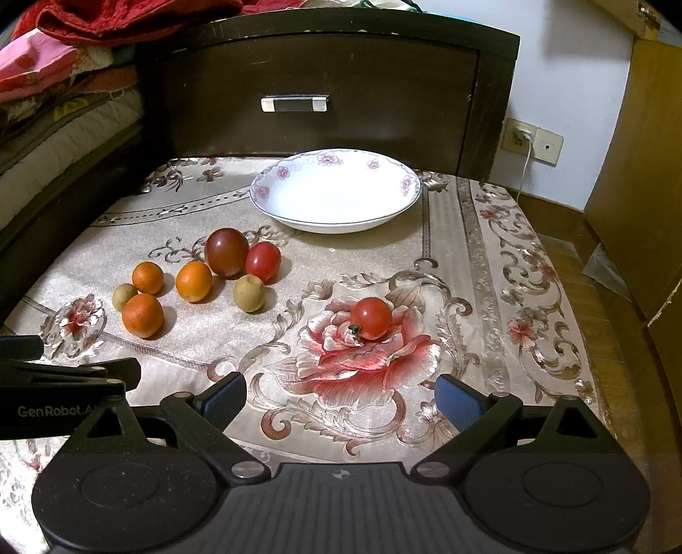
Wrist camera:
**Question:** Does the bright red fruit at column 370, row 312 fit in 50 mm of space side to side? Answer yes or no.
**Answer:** Yes

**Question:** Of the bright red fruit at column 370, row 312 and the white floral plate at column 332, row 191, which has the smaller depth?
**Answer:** bright red fruit

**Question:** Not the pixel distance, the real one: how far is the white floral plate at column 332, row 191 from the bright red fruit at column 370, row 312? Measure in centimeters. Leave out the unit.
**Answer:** 20.1

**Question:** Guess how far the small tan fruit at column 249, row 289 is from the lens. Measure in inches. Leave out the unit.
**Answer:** 9.0

